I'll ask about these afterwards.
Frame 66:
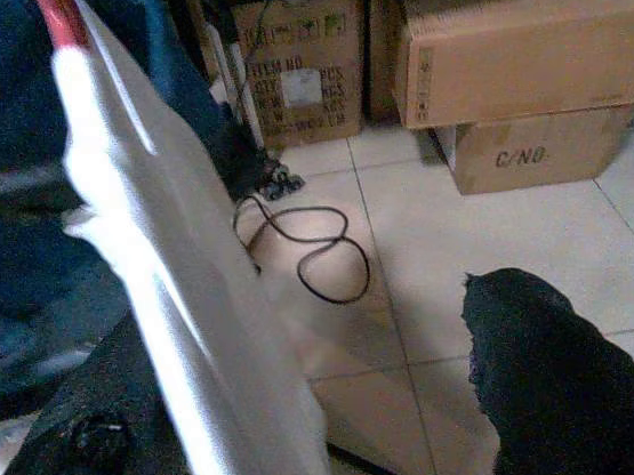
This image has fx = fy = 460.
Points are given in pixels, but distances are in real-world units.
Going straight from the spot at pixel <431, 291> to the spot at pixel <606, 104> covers 481 millimetres.
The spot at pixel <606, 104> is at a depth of 876 millimetres.
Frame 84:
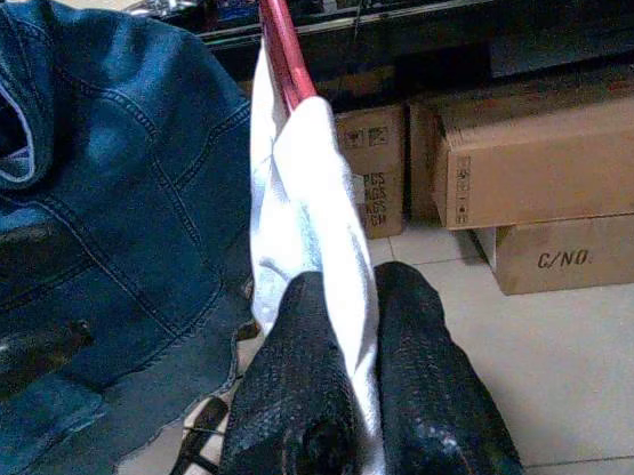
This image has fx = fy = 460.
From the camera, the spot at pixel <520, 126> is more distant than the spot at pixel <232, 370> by 379 millimetres.
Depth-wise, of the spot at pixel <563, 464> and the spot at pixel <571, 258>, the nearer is the spot at pixel <563, 464>.
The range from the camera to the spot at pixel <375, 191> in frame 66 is 1081 millimetres.
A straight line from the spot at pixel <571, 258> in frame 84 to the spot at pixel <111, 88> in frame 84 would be 955 millimetres long.
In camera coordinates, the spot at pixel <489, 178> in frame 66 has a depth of 1011 millimetres.
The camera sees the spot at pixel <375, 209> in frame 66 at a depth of 1047 millimetres.
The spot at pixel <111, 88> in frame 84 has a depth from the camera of 299 millimetres.
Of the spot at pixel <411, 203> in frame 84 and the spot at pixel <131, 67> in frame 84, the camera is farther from the spot at pixel <411, 203> in frame 84.
